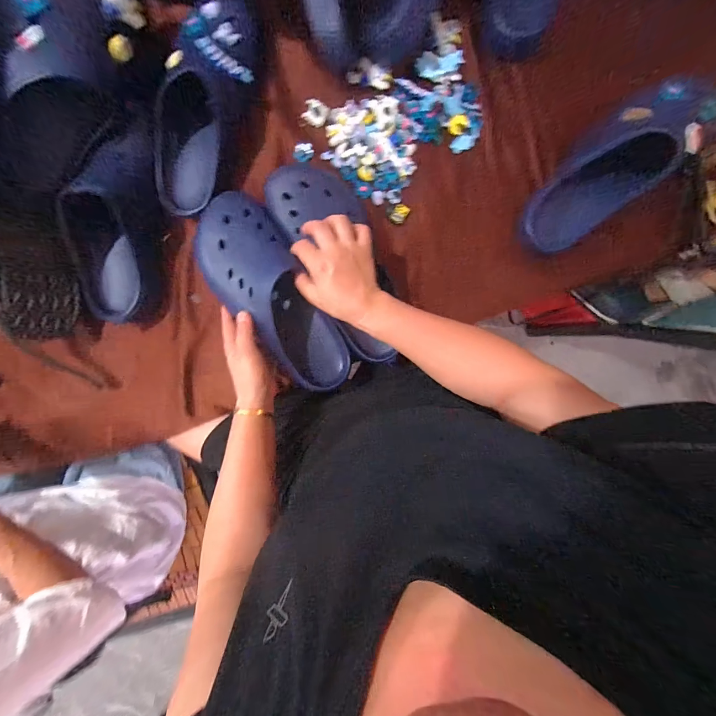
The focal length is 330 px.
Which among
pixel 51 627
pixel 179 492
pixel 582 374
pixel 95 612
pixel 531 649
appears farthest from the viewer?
pixel 582 374

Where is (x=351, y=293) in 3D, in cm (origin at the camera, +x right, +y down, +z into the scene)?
(-0.8, -7.5, 38.2)

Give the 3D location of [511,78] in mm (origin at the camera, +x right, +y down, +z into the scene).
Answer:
(220, -403, 475)

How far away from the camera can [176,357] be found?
1.698ft

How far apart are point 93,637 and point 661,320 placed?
41.26 inches

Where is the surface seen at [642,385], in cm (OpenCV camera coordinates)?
(104.5, 9.9, 120.9)

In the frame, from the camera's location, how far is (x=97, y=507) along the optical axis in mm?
635

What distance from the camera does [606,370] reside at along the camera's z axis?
4.205ft

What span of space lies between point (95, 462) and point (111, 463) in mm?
25

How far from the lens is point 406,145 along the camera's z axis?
0.49 m

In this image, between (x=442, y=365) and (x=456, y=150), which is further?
(x=456, y=150)

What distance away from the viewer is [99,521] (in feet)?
2.03

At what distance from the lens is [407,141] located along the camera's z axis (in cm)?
48.9

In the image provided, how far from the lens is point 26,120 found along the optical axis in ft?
1.27

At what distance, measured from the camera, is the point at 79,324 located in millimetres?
499

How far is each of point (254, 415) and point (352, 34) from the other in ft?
1.77

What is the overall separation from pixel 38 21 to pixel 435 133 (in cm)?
47.8

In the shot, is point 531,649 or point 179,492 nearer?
point 531,649

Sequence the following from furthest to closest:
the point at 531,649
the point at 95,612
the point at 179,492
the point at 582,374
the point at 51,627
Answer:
the point at 582,374, the point at 179,492, the point at 95,612, the point at 51,627, the point at 531,649

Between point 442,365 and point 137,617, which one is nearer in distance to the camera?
point 442,365

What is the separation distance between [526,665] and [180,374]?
528 millimetres

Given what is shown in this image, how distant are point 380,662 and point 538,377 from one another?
286 millimetres

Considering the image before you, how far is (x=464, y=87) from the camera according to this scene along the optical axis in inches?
18.64
